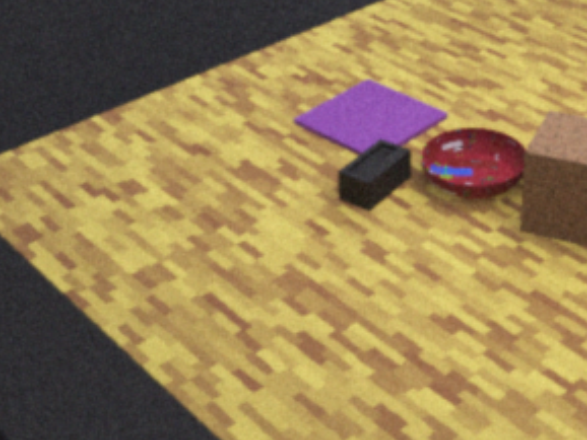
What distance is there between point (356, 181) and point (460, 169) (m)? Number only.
0.11

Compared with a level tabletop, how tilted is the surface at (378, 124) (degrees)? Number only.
0

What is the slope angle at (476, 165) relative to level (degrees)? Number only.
1

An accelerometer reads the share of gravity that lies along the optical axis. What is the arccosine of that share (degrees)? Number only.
54

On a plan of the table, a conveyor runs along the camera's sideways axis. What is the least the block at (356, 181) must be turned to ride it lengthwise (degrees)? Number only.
51

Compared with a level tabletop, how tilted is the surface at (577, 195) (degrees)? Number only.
90

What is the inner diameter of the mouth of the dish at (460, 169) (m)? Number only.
0.09

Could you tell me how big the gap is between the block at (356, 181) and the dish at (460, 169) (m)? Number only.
0.01

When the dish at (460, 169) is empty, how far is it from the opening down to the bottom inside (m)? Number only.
0.02

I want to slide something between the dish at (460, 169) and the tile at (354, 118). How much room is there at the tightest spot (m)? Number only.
0.04

